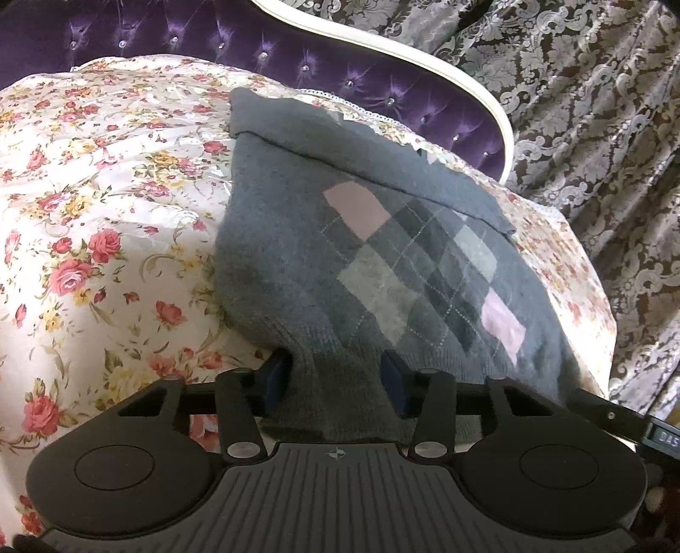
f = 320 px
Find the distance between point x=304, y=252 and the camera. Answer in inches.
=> About 7.8 inches from the camera.
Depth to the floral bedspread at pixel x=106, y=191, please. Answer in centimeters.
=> Around 17.0 centimeters.
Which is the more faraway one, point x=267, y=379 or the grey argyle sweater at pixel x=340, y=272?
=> I think the grey argyle sweater at pixel x=340, y=272.
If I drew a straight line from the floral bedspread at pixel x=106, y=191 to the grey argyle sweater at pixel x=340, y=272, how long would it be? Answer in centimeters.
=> I get 17.4 centimeters.
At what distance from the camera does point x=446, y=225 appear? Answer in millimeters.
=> It's 307 millimeters away.
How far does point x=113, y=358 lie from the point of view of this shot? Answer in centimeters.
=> Close to 11.3 centimeters.
